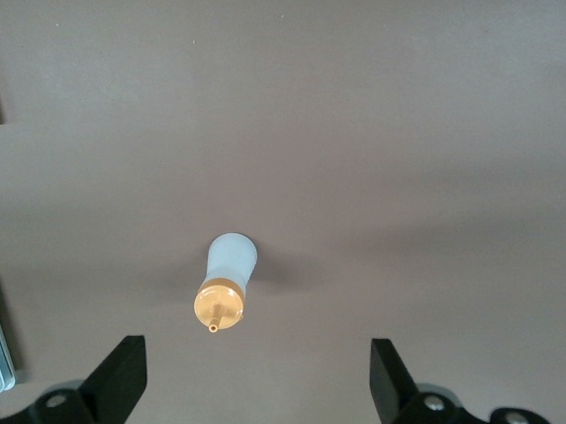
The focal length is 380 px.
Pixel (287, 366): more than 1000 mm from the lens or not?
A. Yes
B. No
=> B. No
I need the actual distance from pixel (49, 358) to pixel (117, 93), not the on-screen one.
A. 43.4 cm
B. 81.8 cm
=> A. 43.4 cm
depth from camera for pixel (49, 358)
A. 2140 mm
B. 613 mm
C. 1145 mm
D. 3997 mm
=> B. 613 mm
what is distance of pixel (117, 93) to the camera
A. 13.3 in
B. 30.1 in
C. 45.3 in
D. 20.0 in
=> D. 20.0 in
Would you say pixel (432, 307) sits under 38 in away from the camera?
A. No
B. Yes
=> B. Yes
